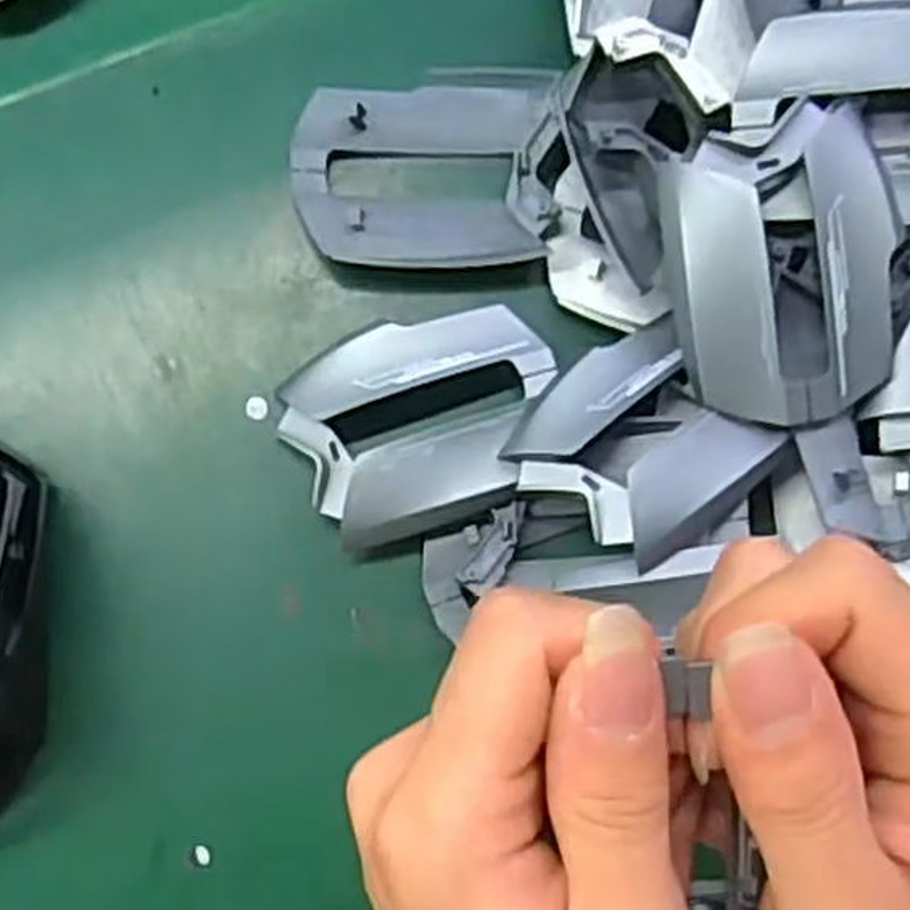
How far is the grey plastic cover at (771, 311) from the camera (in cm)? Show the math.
Opposite edges: (802, 102), (799, 430)
Physical size ≈ 8.8 cm
Size in pixels = √((802 - 799)² + (430 - 102)²) = 328 px
Focal length ≈ 1130 px
Depth = focal length × physical size / size in pixels = 1130 × 8.8 / 328 = 30.3 cm
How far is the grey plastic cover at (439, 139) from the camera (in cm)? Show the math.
Opposite edges: (294, 127), (541, 127)
Physical size ≈ 7.4 cm
Size in pixels = 541 - 294 = 247 px
Depth = focal length × physical size / size in pixels = 1130 × 7.4 / 247 = 33.9 cm
